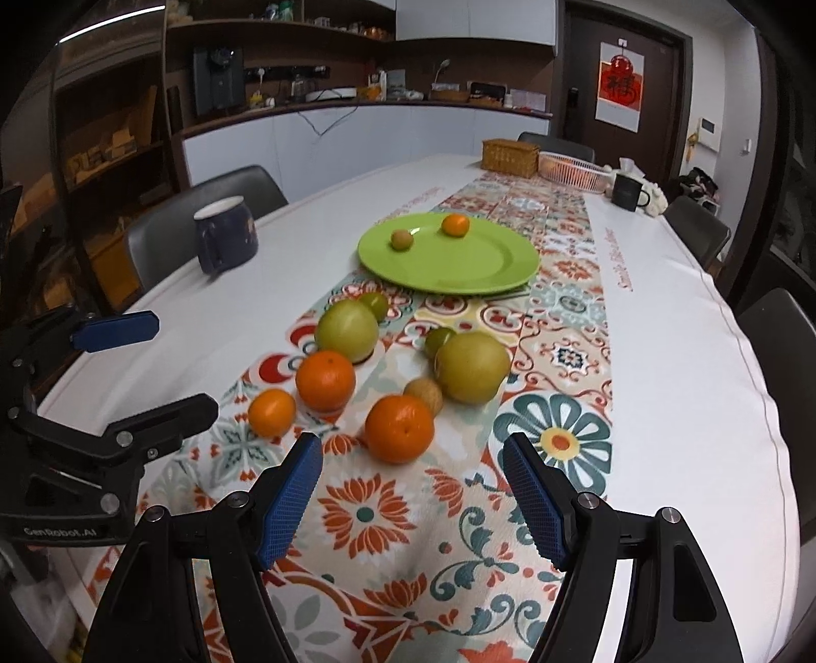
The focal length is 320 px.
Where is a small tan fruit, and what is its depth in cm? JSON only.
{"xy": [426, 390], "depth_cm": 19.6}
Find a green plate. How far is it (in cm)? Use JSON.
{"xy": [485, 261], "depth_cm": 36.0}
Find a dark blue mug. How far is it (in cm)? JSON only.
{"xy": [225, 226], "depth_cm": 32.8}
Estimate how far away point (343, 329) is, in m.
0.216
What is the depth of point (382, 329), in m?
0.276
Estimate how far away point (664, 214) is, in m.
0.690
